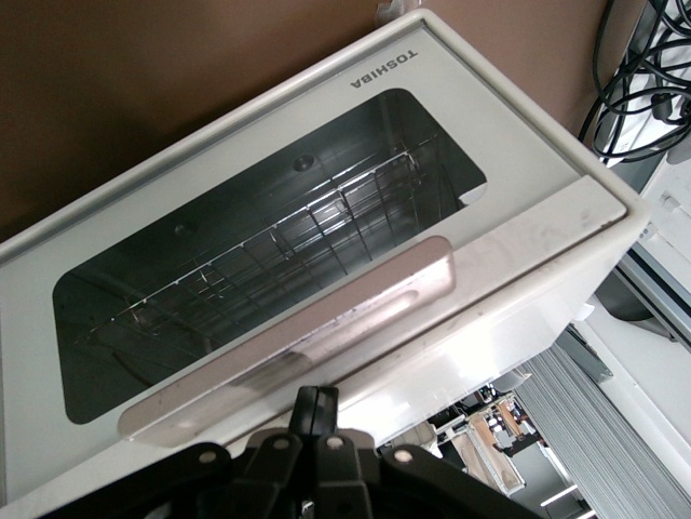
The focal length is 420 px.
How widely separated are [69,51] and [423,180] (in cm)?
19.0

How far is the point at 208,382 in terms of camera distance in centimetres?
14.3

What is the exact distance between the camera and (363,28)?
10.78 inches

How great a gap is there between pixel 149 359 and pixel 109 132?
14.1cm

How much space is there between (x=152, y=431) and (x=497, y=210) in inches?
6.35

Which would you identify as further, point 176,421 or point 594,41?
point 594,41

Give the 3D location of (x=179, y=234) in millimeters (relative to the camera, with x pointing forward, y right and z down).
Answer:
(227, -93, -14)

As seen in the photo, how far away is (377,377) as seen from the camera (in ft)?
0.530

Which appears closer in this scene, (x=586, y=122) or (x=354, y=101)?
(x=354, y=101)

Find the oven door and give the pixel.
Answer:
(271,249)

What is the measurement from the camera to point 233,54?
0.247m

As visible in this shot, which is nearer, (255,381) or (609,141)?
(255,381)

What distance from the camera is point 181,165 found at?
0.241m

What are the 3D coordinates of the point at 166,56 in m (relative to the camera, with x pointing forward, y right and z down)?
(0.231, -0.103, -0.114)

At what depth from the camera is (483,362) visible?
9.15 inches

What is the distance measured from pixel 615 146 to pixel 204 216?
0.616 metres

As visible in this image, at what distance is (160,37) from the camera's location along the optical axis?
8.71 inches

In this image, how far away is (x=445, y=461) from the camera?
0.100 meters
